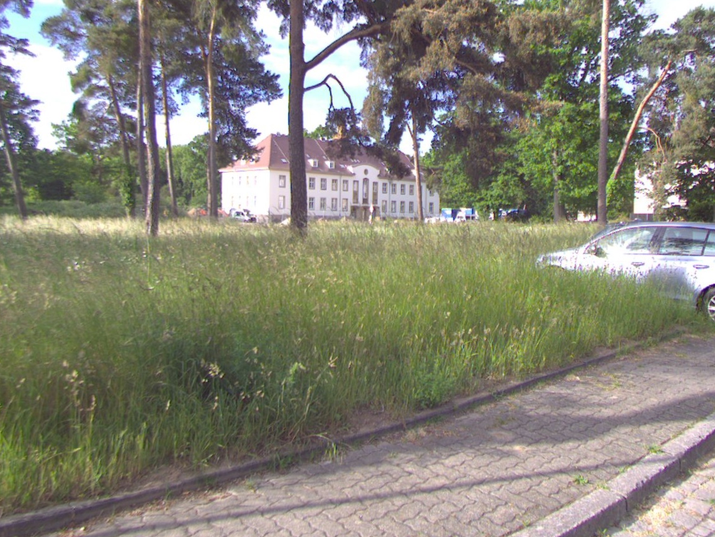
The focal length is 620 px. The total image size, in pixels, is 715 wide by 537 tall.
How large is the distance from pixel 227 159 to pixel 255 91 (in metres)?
6.12

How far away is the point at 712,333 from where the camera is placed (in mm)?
7504

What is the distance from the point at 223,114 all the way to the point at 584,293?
49897 mm

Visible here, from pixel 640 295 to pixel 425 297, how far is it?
4.00 metres

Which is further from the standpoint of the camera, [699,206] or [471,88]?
[699,206]

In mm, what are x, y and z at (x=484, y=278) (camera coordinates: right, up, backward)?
(1271, -89, -6247)

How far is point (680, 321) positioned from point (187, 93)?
50.6 meters

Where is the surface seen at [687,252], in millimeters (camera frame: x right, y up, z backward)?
(4805, 223, -8967)

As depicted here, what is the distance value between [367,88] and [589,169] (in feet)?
162

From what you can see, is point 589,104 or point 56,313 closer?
point 56,313

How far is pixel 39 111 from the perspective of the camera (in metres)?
48.4

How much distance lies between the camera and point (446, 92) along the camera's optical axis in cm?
1468

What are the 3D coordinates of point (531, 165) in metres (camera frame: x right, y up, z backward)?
(16.37, 9.35, -57.72)

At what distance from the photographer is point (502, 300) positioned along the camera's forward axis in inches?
245

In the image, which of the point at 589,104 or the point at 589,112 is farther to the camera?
the point at 589,112

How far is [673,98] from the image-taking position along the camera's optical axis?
5397cm

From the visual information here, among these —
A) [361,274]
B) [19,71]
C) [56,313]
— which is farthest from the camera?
[19,71]

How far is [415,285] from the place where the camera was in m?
6.10

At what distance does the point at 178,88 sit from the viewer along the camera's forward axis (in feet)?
174

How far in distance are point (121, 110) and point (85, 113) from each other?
317 cm

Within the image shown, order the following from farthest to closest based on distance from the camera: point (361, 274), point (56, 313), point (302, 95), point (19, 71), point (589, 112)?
point (589, 112)
point (19, 71)
point (302, 95)
point (361, 274)
point (56, 313)

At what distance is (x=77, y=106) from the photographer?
164 feet

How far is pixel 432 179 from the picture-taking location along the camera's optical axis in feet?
216
